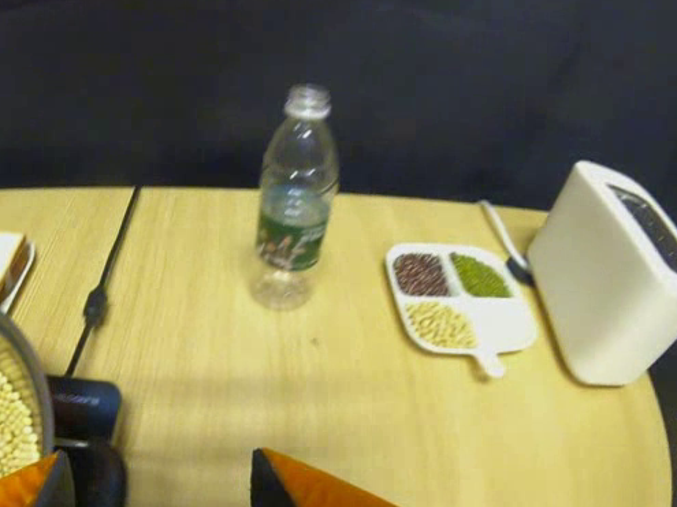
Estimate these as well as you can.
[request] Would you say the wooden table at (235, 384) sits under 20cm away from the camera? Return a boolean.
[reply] False
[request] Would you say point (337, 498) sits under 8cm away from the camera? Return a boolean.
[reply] False
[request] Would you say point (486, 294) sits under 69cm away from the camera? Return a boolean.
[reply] True
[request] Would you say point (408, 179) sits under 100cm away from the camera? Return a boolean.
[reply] True
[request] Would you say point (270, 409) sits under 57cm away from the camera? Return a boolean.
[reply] True
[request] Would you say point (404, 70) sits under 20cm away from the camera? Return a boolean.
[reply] False
